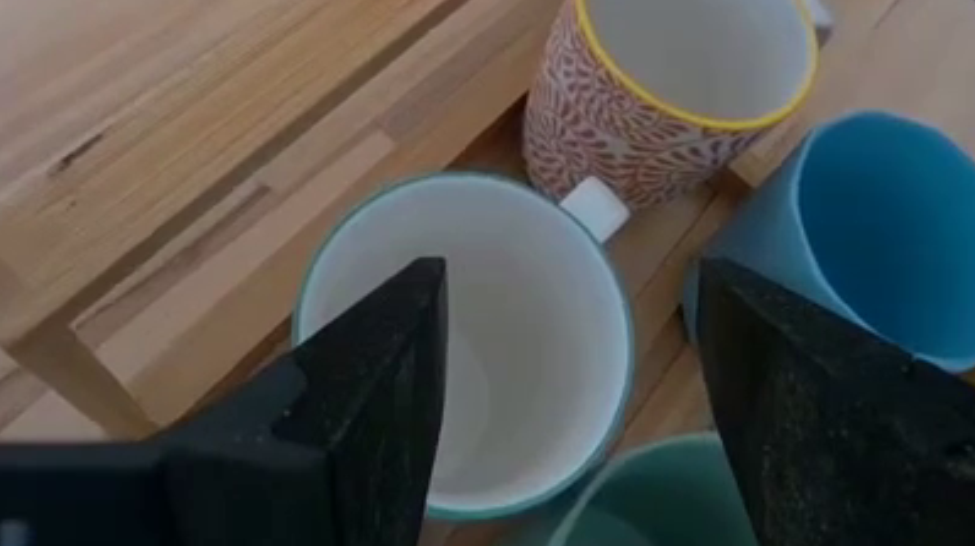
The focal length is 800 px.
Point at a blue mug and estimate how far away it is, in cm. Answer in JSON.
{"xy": [880, 228], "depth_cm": 30.6}
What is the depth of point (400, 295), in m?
0.09
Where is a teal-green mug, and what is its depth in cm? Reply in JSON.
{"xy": [645, 537], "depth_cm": 27.7}
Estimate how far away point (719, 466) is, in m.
0.22
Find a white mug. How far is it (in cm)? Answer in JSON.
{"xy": [537, 299], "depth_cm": 21.6}
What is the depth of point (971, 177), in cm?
27.5
